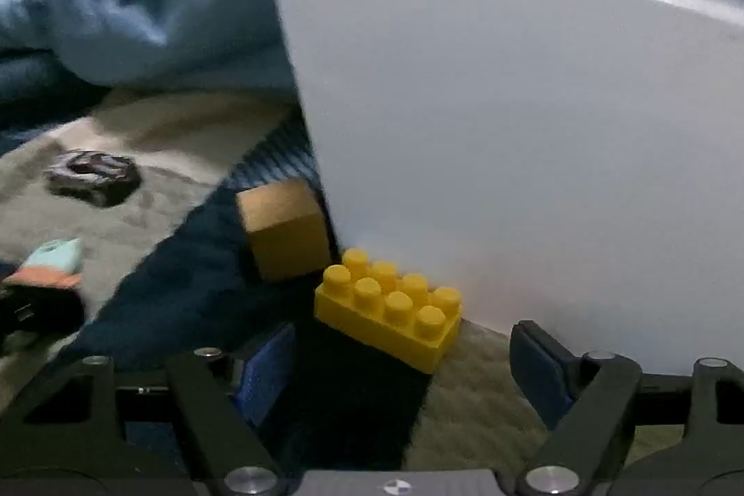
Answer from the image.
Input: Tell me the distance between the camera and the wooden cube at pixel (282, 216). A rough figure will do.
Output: 8 inches
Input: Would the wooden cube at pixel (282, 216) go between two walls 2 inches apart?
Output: yep
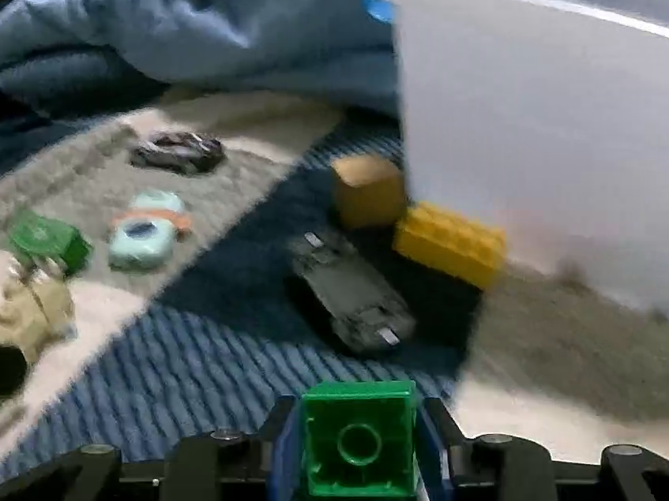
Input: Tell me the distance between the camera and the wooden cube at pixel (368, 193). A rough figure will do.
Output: 11 inches
